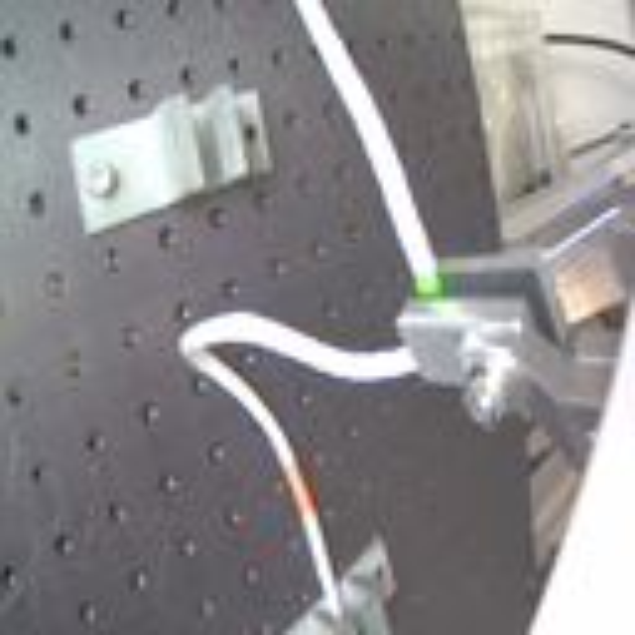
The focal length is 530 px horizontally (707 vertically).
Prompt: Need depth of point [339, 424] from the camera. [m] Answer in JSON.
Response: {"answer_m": 0.27}

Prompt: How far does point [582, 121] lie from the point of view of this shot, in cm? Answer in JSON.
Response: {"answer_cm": 82}

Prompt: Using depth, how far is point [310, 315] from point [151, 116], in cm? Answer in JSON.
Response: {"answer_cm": 10}

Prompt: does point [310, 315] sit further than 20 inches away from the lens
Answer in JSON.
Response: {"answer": false}

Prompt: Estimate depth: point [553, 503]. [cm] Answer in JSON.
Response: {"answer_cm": 44}

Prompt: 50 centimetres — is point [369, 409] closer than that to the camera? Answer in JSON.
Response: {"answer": true}

